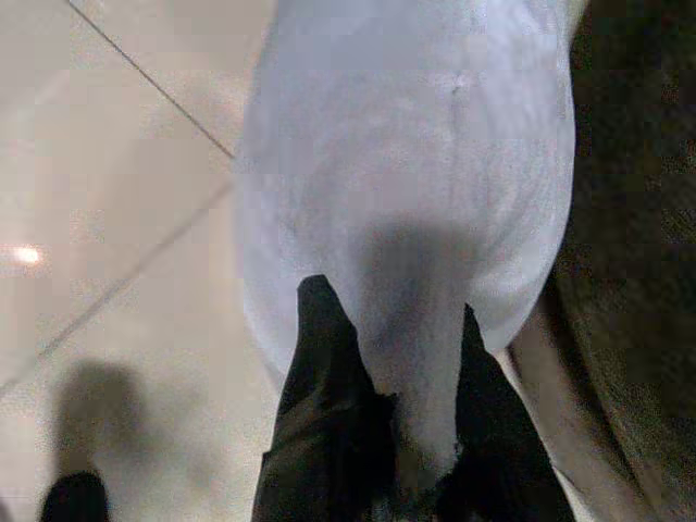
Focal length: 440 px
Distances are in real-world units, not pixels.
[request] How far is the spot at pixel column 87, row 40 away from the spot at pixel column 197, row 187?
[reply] Approximately 29.7 cm.
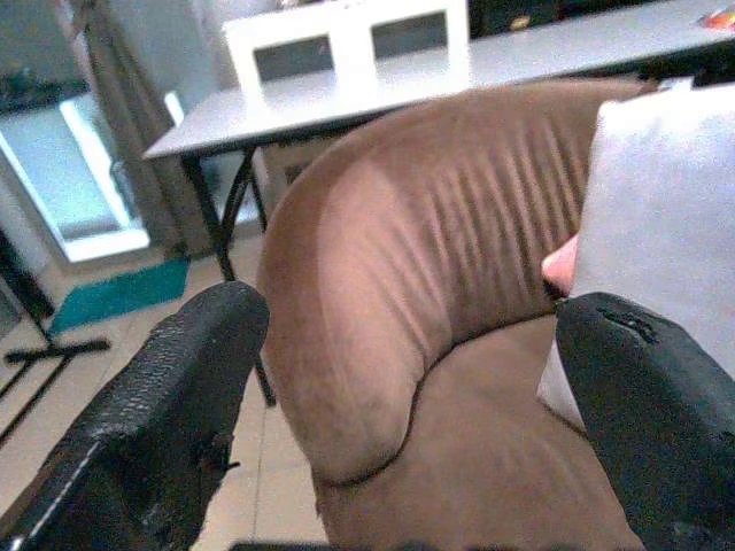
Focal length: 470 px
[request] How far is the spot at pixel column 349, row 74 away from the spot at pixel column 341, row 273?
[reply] Approximately 87.9 cm.
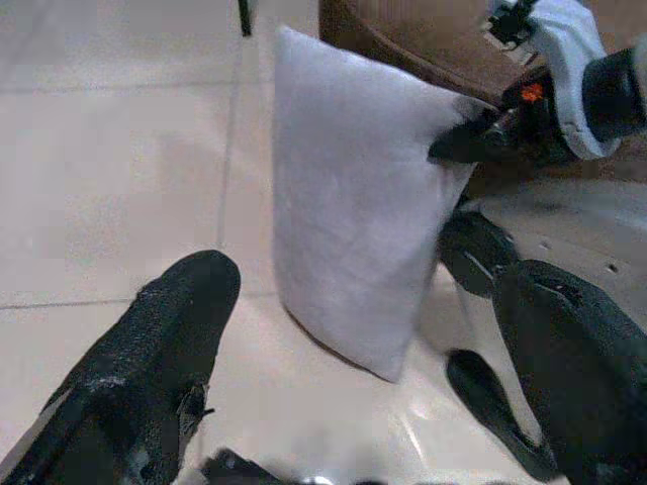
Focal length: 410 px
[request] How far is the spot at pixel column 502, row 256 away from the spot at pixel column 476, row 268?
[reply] Approximately 3.9 cm.
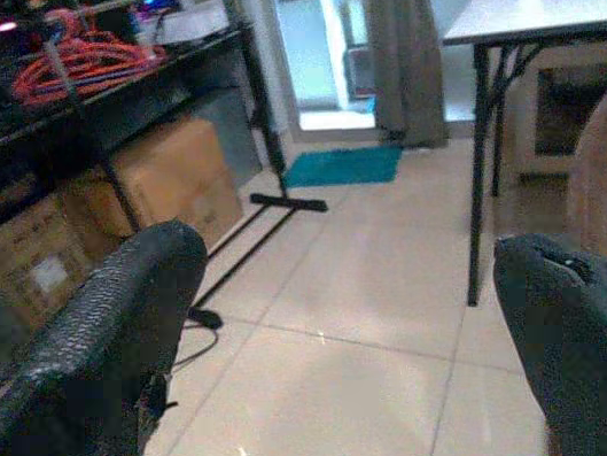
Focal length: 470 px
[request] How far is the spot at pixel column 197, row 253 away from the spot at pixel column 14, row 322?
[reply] Approximately 116.1 cm.
